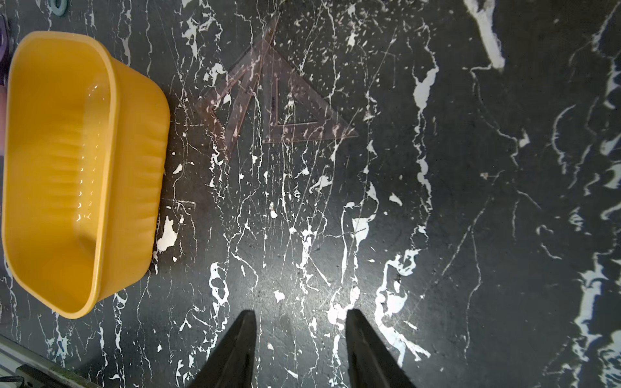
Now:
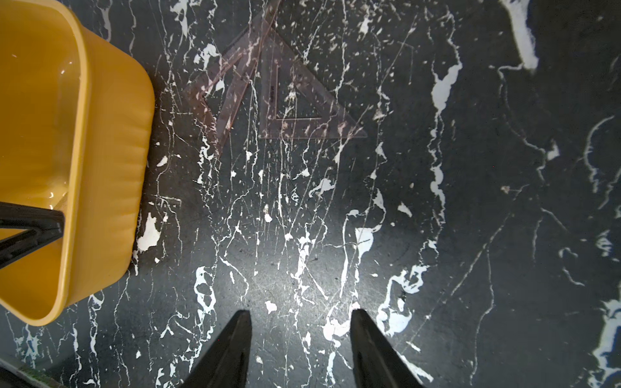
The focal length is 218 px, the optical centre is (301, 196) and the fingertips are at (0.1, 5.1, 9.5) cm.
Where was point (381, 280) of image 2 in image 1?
[378, 265]
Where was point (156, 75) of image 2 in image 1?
[170, 93]
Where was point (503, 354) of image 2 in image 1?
[493, 327]
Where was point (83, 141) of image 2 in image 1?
[112, 153]
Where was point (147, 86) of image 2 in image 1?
[163, 103]
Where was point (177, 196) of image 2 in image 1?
[191, 199]
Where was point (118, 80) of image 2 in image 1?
[140, 100]
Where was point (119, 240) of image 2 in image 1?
[141, 241]
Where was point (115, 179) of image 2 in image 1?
[137, 186]
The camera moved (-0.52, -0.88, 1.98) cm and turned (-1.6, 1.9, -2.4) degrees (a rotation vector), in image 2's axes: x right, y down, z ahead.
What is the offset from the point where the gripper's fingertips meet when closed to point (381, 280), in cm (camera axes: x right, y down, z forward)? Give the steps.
Match in image 1: (378, 265)
Lens distortion: small
Corrected for the turn = (378, 265) rotated by (1.6, -1.9, 2.4) degrees = (367, 261)
Disparity in y = 261 − 280 = -19 px
Pixels from centre = 261 − 196 = 65 px
Depth = (focal length × move down − pixels from centre × move ahead) ÷ disparity = (218 × (-0.88) − 65 × 1.98) ÷ (-19) = (-191.84 − 128.7) ÷ (-19) = -320.54 ÷ (-19) = 16.9 cm
Right of the camera ≈ 6.2 cm
Down from the camera ≈ 6.1 cm
From the fingertips = (right, down, depth) − fingertips = (6.2, 6.1, 16.9) − (0.1, 5.1, 9.5) = (6.1, 1.0, 7.4) cm
Between the fingers? no
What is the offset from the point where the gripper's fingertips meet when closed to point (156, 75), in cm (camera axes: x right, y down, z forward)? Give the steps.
Match in image 1: (170, 93)
Lens distortion: small
Corrected for the turn = (170, 93) rotated by (1.6, -1.9, 2.4) degrees = (163, 77)
Disparity in x = 163 − 156 = 7 px, too small to triangulate
Depth ≈ 21.9 cm
Right of the camera ≈ -14.6 cm
Down from the camera ≈ -11.4 cm
From the fingertips = (right, down, depth) − fingertips = (-14.6, -11.4, 21.9) − (0.1, 5.1, 9.5) = (-14.7, -16.5, 12.4) cm
Between the fingers? no
